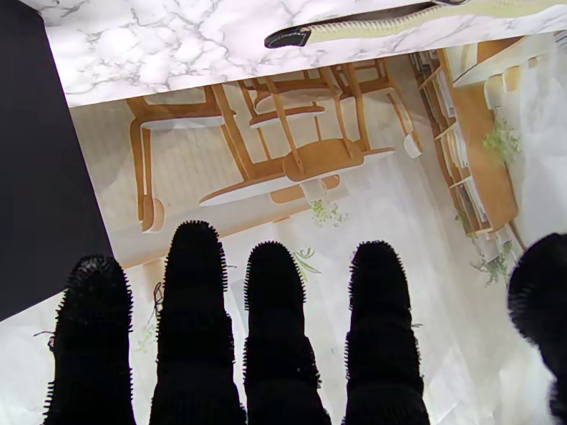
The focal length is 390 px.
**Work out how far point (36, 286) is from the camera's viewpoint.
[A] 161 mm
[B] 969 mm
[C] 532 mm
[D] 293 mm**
[A]

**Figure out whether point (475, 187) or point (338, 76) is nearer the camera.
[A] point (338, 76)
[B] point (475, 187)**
[A]

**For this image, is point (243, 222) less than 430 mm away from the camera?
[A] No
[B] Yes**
[A]

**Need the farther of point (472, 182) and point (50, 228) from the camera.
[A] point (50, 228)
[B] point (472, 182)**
[B]

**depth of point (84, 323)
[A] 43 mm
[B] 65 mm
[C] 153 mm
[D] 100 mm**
[D]

